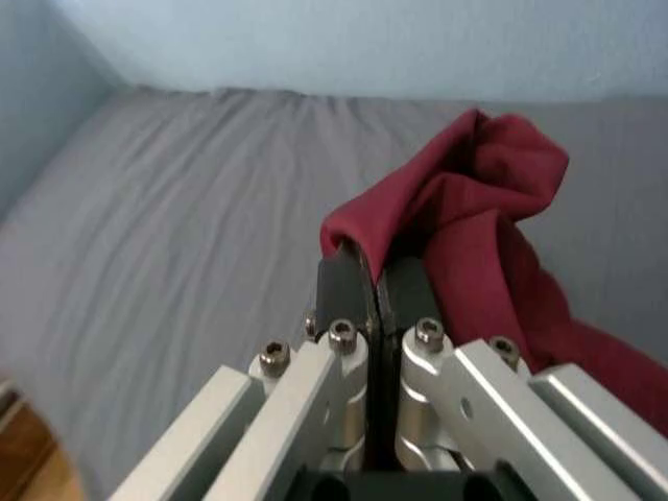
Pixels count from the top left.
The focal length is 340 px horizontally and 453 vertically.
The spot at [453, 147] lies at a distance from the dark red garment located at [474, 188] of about 1.5 cm.
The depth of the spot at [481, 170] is 14.7 cm.
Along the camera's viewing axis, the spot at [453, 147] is 13.8 cm out.
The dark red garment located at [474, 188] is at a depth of 13.7 cm.
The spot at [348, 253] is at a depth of 13.4 cm.
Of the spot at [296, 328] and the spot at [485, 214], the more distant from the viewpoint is the spot at [296, 328].
